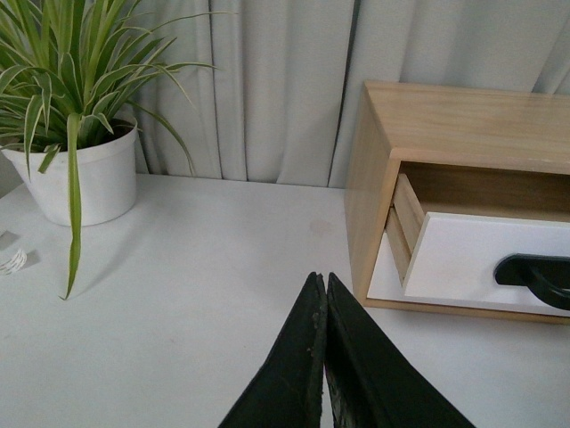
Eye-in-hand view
Is the drawer at (458,218) located at the right of the gripper, in this picture? (yes/no) yes
How far past the fingertips, in the pointing direction, is the drawer at (458,218) (centimeters)? A rough figure will do. Leave out the unit. 14
